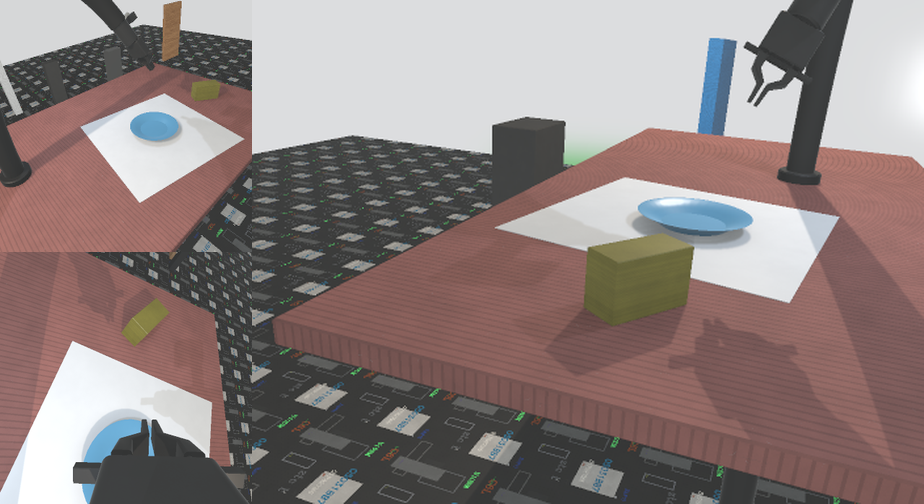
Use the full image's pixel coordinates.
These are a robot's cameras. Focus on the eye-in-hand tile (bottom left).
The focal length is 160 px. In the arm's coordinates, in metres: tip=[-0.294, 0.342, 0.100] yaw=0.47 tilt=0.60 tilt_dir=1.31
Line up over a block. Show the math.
Block: at (144, 321)
Where the gripper would land, going straight down: (98, 428)
Gap right in the image: about 0.064 m
Gap up in the image: about 0.228 m
Image right, in the arm's axes = (cos(yaw), sin(yaw)) = (cos(0.47), sin(0.47)) = (0.892, 0.453)
Image up, in the arm's axes = (-sin(yaw), cos(yaw)) = (-0.453, 0.892)
Move = gap right * image right + gap up * image up = 0.064 * (0.892, 0.453) + 0.228 * (-0.453, 0.892) = (-0.046, 0.232) m
Goal = tip + move = (-0.294, 0.342) + (-0.046, 0.232) = (-0.340, 0.574) m
Length of the move = sqrt((-0.046)^2 + 0.232^2) = 0.237 m
Already lined up (within 0.02 m)? 0.237 >= 0.02, so no
